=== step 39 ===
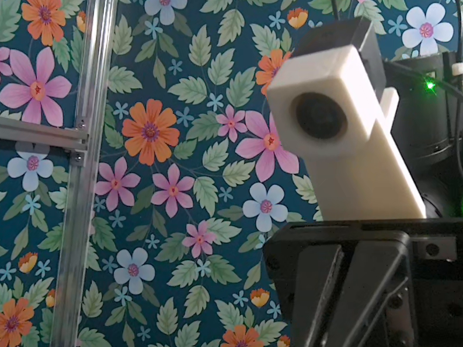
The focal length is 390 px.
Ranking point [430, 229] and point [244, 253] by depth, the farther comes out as point [244, 253].
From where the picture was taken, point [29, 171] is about 80.3 cm away.
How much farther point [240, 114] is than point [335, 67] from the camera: 66.3 cm.
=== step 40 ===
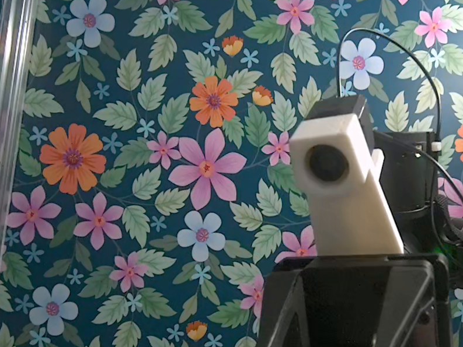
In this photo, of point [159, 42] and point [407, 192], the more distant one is point [159, 42].
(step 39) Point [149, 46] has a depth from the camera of 86.8 cm.
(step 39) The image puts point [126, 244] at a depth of 87.0 cm.
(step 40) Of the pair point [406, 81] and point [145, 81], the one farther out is point [145, 81].
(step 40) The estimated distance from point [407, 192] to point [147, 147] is 61.1 cm.
